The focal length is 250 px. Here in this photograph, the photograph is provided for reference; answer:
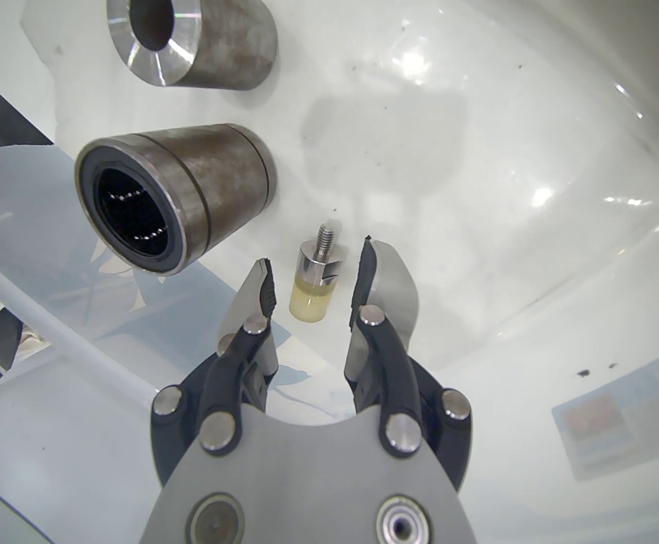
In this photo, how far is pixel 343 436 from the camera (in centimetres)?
5.7

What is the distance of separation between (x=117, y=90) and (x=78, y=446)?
0.26 m

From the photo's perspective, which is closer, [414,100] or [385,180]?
[414,100]

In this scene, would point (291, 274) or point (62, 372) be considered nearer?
point (291, 274)

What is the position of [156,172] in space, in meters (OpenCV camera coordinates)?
(-0.051, -0.028, 0.076)

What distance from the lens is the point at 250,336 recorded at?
0.279 ft

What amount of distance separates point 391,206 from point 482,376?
137 mm

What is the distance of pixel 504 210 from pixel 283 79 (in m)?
0.12

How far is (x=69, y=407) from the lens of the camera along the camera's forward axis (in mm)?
198

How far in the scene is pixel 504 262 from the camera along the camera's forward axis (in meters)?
0.12

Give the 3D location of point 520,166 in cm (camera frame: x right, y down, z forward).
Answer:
(8.6, -4.1, 9.8)

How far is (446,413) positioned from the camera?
0.07m

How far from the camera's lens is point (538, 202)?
0.337ft

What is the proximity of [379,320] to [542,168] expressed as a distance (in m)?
0.10

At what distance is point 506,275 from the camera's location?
0.407 ft

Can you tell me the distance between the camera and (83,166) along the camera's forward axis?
83 mm

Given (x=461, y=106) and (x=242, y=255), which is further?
(x=242, y=255)
